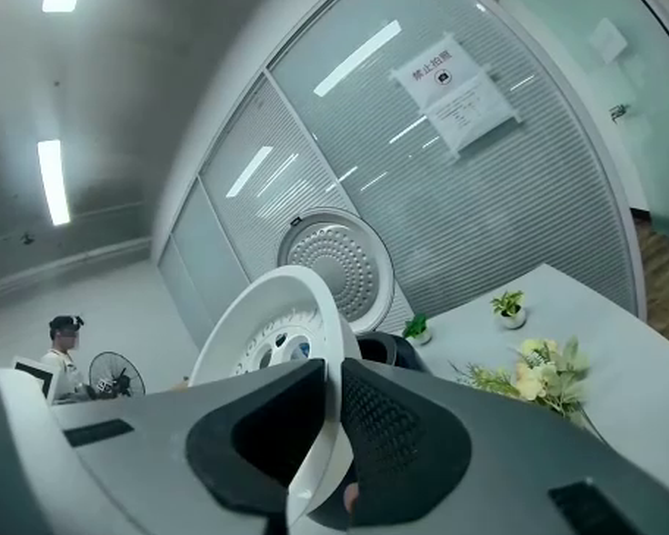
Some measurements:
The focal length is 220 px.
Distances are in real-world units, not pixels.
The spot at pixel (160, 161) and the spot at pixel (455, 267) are 2.91 m apart.
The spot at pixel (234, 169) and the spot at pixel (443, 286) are 1.56 m apart.
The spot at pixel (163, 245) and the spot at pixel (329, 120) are 2.75 m apart.
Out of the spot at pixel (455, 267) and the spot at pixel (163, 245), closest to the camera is the spot at pixel (455, 267).
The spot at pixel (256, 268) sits 1.63 m from the camera.
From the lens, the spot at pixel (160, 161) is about 1.91 m away.
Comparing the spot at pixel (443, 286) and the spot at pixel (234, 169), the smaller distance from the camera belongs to the spot at pixel (443, 286).
